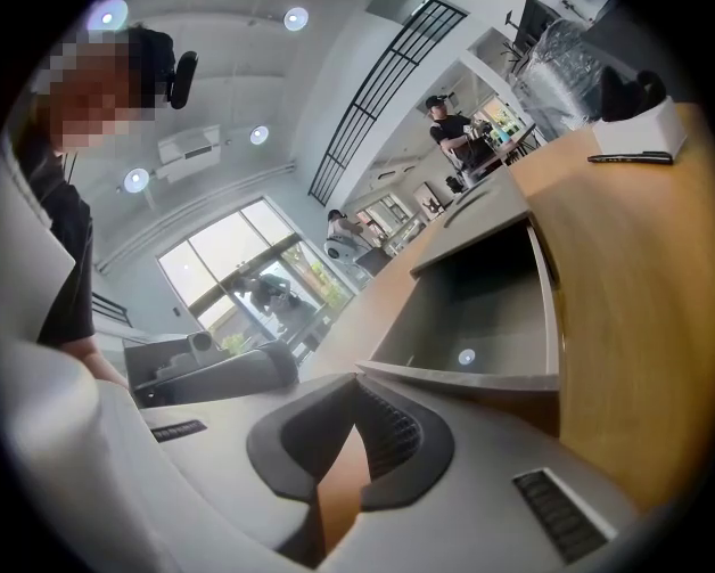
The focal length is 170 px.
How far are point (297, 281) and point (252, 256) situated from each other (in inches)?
65.18

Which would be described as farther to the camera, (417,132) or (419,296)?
(417,132)

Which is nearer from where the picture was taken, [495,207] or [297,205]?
[495,207]

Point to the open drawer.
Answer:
[483,327]

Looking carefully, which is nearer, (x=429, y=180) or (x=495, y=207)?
(x=495, y=207)

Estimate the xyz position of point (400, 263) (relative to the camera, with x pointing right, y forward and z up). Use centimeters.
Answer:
(17.5, 68.9, 9.4)

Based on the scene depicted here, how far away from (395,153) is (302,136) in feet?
10.948

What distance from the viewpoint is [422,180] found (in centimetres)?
773.0

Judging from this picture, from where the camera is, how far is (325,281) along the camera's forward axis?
5.897 m

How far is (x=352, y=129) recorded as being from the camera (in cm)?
390.3

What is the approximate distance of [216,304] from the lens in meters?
3.914

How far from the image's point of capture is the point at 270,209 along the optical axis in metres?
5.664

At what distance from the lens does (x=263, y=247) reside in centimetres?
515.0

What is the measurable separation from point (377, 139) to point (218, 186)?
4.931 metres

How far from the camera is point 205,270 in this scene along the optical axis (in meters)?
3.973

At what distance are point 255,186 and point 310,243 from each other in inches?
114.79

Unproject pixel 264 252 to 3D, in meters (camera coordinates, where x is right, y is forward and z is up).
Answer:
(-2.993, 5.098, 1.095)

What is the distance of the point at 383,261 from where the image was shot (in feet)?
9.389
